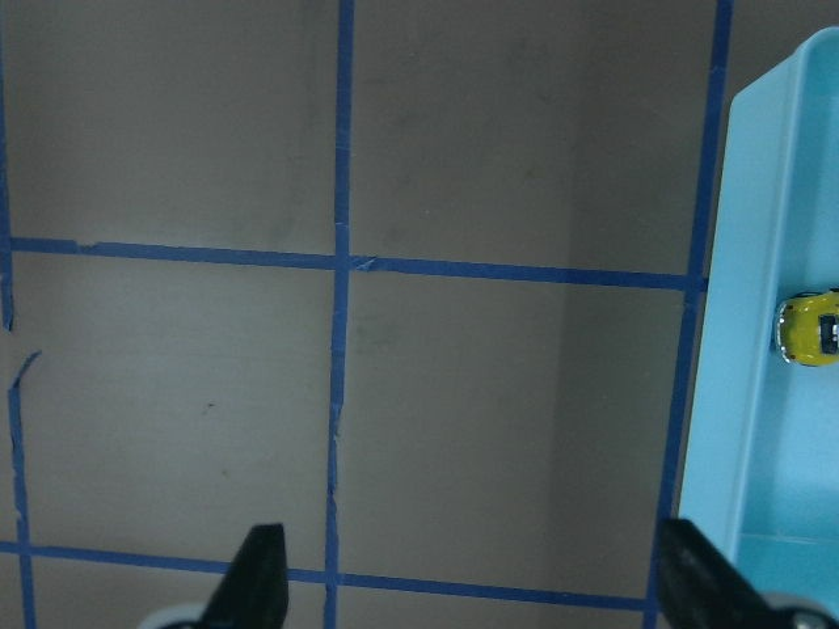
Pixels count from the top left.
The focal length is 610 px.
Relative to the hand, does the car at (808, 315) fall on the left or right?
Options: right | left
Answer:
right
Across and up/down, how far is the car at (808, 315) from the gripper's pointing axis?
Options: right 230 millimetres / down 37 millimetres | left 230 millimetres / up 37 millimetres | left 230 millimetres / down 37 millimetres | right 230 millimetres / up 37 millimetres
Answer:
right 230 millimetres / up 37 millimetres
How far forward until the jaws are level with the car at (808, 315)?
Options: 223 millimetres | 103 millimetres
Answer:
223 millimetres
